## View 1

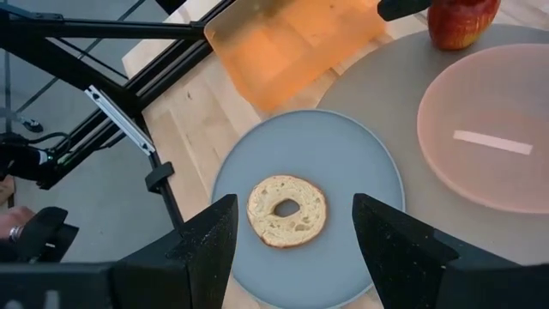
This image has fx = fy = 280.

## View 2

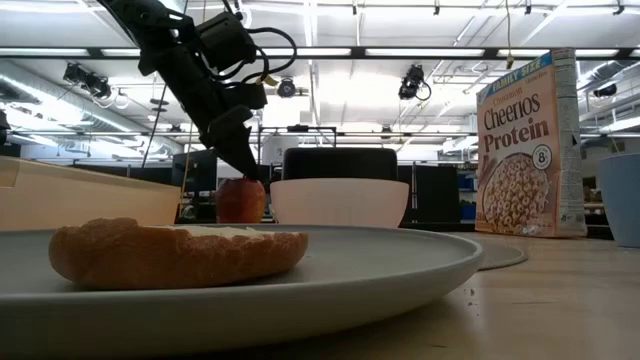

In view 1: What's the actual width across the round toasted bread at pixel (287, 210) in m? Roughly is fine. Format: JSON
{"answer_m": 0.11}
